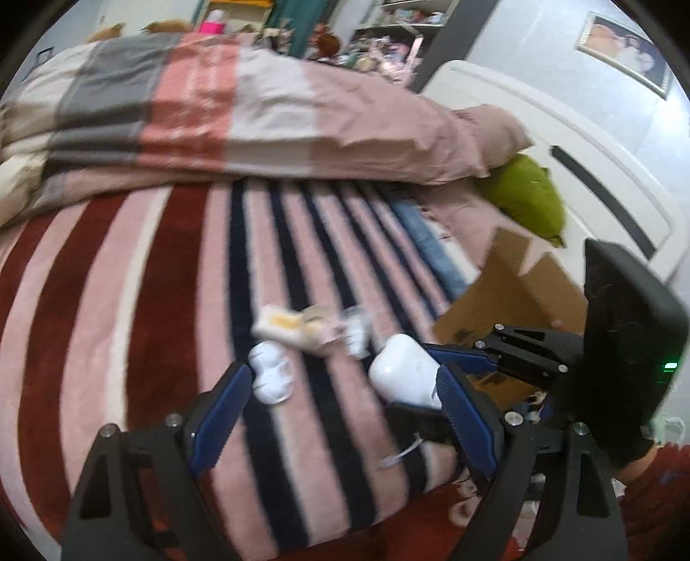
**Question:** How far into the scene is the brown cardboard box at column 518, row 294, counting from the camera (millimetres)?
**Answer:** ~217 mm.

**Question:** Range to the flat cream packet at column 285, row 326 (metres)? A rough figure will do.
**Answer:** ~0.26 m.

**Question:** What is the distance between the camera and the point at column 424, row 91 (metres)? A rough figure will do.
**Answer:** ~1.17 m.

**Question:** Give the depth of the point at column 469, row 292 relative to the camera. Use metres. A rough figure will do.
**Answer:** ~0.30 m.

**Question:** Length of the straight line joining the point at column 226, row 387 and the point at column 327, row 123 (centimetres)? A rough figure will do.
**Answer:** ~50 cm.

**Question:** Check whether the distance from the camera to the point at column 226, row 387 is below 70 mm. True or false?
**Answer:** False.

